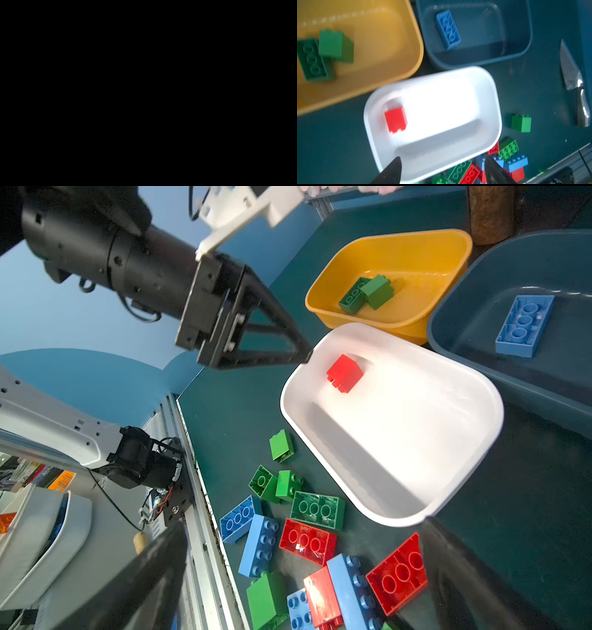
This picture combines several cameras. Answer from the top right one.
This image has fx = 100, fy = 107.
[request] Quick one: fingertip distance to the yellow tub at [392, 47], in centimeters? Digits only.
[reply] 22.4
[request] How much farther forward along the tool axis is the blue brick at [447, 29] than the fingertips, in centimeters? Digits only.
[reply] 20.8
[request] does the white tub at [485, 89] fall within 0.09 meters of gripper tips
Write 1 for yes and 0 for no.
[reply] 0
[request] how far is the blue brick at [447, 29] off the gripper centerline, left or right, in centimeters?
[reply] 1.5 to the right
